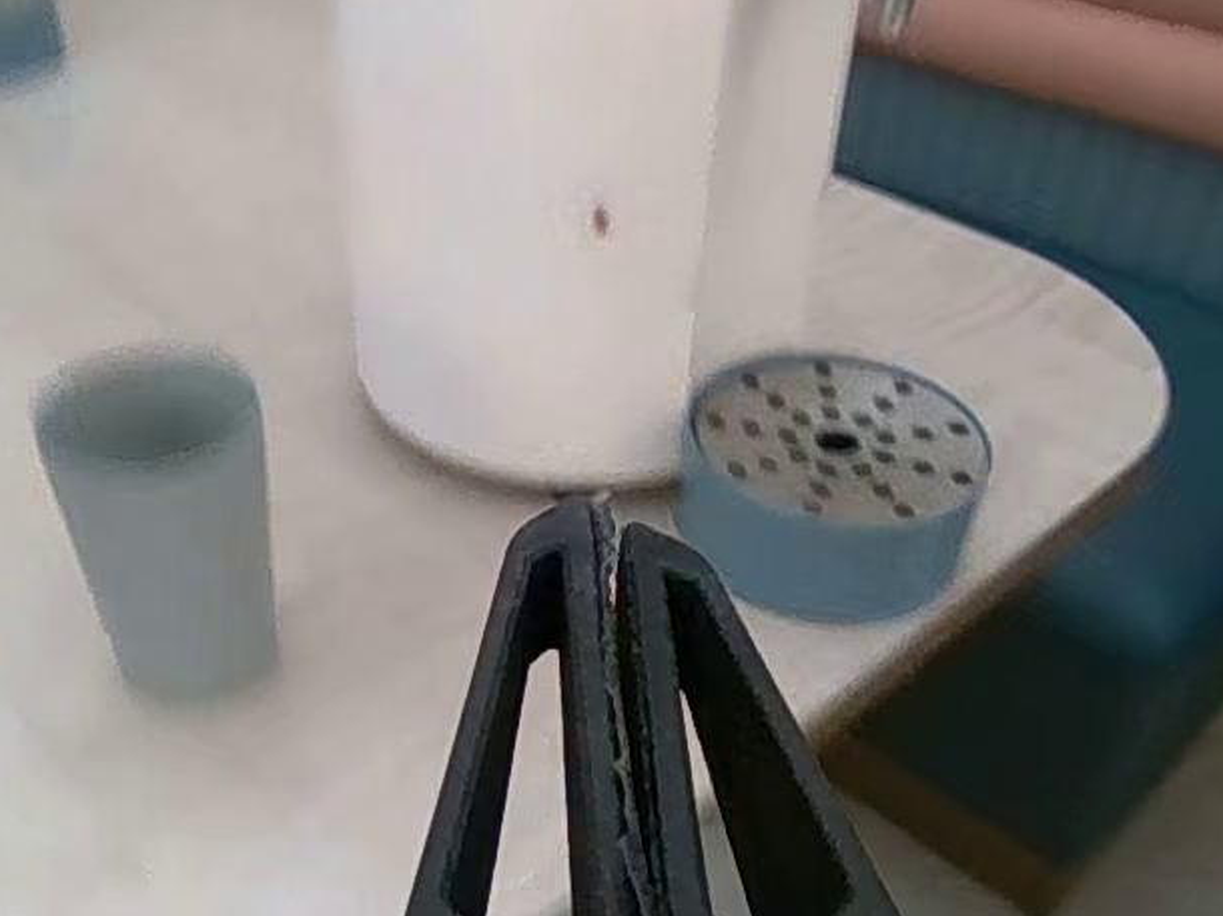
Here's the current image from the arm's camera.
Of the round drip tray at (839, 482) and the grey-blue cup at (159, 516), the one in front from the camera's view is the grey-blue cup.
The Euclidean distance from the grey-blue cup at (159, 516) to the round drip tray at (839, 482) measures 26.8 cm.
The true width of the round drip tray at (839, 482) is 11.6 cm.
